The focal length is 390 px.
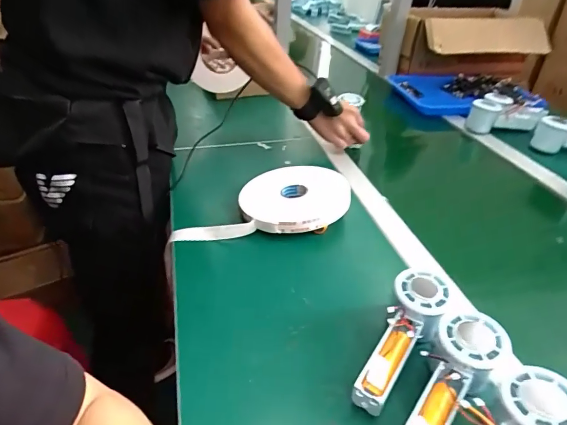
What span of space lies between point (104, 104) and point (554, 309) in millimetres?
620

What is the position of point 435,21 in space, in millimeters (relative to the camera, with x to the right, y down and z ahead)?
(401, -506, 1050)

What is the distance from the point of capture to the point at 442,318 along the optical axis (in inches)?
14.63

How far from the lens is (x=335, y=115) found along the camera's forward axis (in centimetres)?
70.4

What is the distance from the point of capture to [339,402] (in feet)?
1.197

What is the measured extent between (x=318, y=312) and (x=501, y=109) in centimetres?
68.7

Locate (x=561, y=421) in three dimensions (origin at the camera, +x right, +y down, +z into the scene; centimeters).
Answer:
(20.4, 15.4, 29.6)

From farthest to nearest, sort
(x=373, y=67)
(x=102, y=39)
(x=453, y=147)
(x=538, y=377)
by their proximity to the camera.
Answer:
(x=373, y=67), (x=453, y=147), (x=102, y=39), (x=538, y=377)

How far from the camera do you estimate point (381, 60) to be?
122.9cm

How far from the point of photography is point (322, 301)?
1.488 ft

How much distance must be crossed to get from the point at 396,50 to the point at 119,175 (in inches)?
37.93

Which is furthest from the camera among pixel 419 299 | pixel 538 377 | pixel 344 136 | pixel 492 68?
pixel 492 68

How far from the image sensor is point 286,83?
638 mm

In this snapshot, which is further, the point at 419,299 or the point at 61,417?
the point at 419,299

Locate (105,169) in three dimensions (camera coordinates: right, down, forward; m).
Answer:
(-0.259, -0.063, 0.548)

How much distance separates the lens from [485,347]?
0.346 m

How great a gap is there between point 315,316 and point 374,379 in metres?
0.106

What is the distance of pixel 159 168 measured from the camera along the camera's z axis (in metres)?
0.603

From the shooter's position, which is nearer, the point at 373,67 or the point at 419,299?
the point at 419,299

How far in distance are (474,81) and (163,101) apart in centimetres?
90.9

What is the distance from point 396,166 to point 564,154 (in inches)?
17.31

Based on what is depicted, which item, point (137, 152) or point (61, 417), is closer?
point (61, 417)

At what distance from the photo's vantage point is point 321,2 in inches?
90.64
